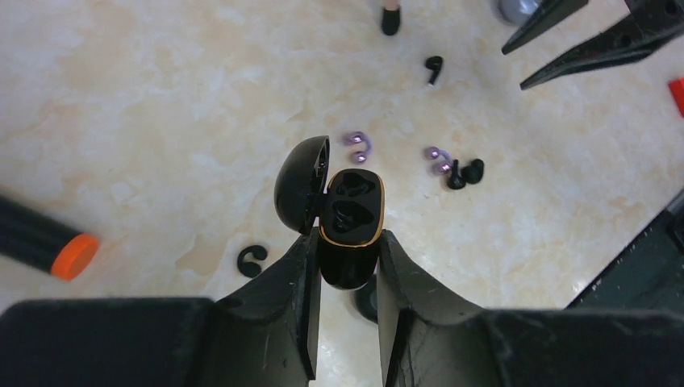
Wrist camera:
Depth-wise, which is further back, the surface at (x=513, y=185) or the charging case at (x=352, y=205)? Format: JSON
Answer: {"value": "surface at (x=513, y=185)"}
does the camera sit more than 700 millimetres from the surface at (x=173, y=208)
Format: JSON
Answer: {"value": false}
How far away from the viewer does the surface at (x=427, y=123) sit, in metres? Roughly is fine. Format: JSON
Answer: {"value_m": 0.35}
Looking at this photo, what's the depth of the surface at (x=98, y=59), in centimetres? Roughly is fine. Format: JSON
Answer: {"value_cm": 28}
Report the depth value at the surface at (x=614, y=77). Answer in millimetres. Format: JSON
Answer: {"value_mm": 423}
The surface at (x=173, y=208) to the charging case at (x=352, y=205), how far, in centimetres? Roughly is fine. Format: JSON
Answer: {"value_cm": 20}
